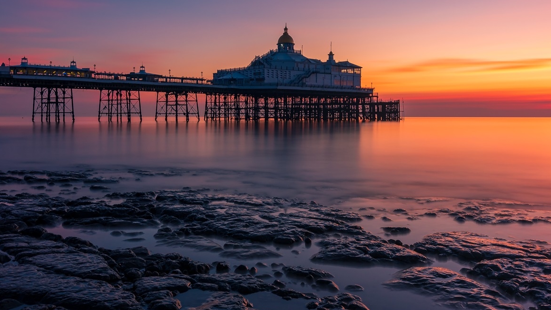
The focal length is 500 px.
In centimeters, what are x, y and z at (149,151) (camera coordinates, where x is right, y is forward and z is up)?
(-726, 2884, 19)

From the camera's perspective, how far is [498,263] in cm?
726

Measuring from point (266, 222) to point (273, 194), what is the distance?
4190 millimetres

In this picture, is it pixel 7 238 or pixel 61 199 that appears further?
pixel 61 199

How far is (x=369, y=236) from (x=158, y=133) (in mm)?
41933

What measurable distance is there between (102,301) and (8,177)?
1305cm

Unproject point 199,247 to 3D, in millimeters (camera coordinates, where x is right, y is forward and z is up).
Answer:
(-1251, 8189, -1530)

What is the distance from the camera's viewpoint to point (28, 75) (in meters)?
61.6

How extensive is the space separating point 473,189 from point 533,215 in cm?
430

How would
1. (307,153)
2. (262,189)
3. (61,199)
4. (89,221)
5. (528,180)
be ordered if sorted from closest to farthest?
1. (89,221)
2. (61,199)
3. (262,189)
4. (528,180)
5. (307,153)

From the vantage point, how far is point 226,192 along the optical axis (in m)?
14.3

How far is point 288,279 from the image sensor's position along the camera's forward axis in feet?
21.9

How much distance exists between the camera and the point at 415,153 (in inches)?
1173

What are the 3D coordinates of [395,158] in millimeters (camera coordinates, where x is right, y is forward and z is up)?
(6273, 26082, -219)

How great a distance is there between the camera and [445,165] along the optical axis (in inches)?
905

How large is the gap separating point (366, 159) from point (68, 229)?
17.9 m

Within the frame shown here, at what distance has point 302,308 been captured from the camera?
5.66 meters

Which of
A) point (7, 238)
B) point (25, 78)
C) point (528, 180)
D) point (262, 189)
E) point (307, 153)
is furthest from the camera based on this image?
point (25, 78)

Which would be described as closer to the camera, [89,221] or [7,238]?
[7,238]

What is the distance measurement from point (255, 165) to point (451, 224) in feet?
40.7

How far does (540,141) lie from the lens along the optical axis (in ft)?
147

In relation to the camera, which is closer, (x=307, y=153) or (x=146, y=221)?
(x=146, y=221)

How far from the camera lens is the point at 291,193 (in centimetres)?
1418
